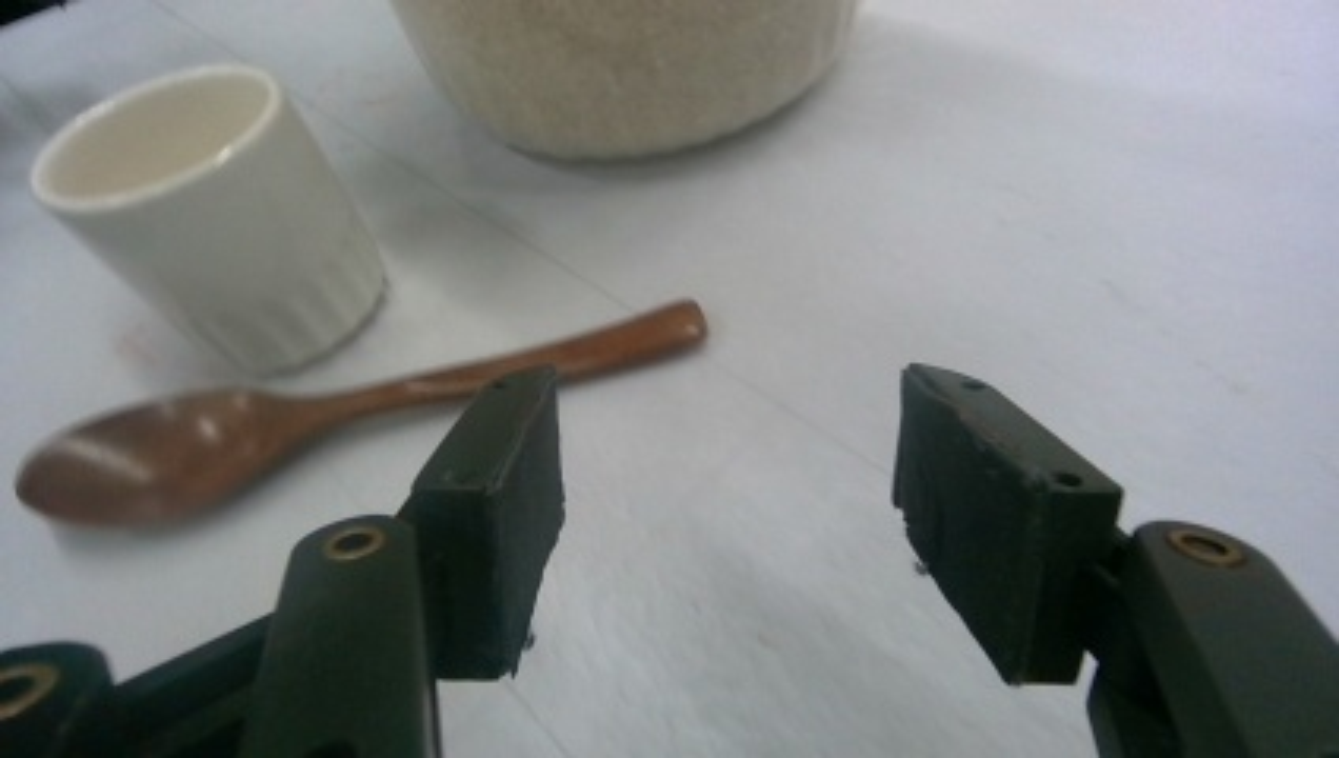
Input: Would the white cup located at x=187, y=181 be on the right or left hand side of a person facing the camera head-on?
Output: right
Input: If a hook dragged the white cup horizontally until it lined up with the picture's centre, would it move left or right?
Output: right
